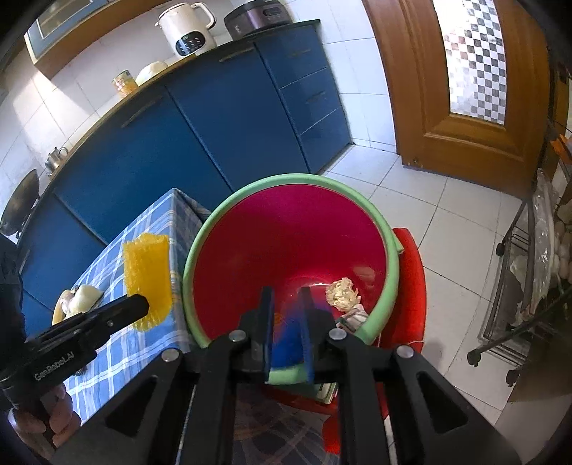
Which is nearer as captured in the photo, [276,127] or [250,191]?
[250,191]

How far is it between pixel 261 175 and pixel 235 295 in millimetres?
639

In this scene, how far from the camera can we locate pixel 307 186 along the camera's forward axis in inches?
11.21

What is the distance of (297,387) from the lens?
0.342 meters

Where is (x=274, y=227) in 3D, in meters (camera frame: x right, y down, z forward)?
(-0.016, -0.014, 0.344)

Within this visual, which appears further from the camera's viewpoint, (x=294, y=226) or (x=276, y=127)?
(x=276, y=127)

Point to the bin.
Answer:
(286, 179)

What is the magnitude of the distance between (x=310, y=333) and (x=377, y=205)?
2.967 ft

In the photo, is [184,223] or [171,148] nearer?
[184,223]

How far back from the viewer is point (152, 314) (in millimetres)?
150

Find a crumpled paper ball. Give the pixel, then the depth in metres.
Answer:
[344,292], 0.388 metres

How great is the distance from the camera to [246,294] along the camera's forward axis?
366 millimetres

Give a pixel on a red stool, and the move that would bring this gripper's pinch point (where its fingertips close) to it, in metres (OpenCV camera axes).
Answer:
[412, 272], offset (0.131, 0.001, 0.069)

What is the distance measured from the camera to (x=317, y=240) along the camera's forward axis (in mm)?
361

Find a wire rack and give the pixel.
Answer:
(529, 272)

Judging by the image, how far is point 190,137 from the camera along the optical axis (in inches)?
24.17

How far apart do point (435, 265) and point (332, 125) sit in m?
0.839

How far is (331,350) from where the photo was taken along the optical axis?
7.3 cm

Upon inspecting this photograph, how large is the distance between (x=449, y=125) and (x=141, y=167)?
112.7 cm

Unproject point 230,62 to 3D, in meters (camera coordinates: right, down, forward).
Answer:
(-0.189, -0.606, 0.567)

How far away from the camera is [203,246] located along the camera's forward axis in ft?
0.907
